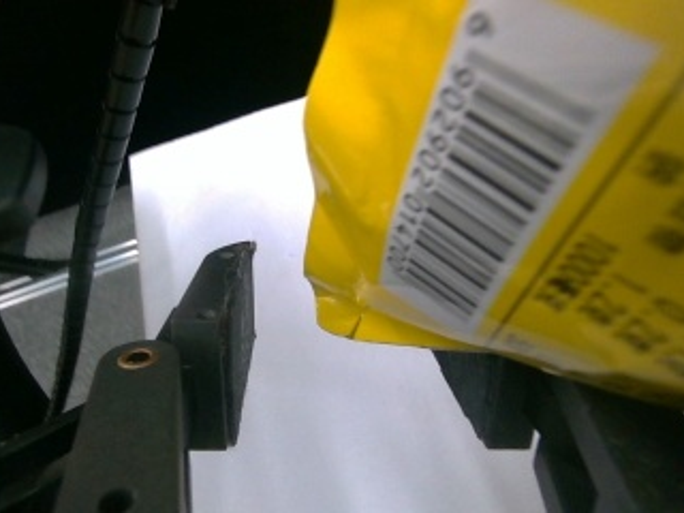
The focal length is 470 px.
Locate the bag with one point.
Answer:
(537, 182)

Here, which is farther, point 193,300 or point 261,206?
point 261,206

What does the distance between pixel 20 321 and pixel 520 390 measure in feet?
4.119

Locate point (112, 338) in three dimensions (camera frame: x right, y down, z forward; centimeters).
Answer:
(-52.2, 18.7, 101.3)

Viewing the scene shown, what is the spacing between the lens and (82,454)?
0.171 ft

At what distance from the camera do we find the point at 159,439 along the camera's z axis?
55mm

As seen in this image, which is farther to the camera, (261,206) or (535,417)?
(261,206)

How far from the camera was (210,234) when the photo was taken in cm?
27.9

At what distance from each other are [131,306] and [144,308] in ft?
2.941

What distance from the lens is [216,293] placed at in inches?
3.29

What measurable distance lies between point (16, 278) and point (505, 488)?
51.45 inches

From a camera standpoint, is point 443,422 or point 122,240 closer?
point 443,422

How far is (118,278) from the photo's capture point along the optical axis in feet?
3.645

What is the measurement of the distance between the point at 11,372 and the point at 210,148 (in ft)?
0.674

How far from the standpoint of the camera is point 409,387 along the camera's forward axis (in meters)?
0.207

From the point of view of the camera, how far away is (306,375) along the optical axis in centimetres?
21.6

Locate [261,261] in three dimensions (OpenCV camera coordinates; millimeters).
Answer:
(-46, 3, 261)

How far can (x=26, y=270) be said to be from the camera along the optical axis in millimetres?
1104
